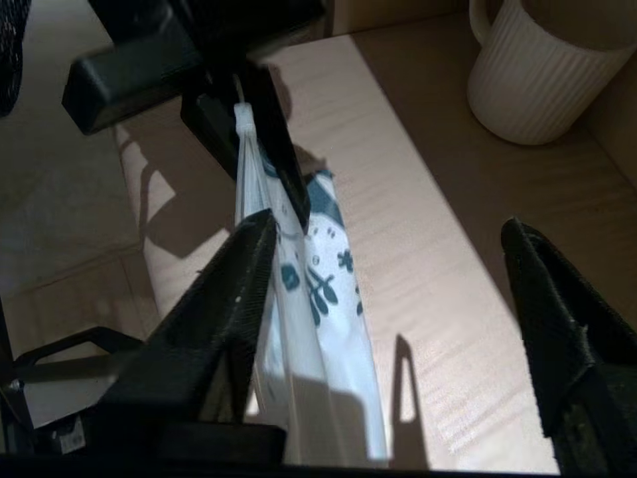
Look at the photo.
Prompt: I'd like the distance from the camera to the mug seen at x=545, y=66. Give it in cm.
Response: 26.2

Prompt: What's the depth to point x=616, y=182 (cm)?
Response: 31.9

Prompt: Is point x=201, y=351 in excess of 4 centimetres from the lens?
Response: yes

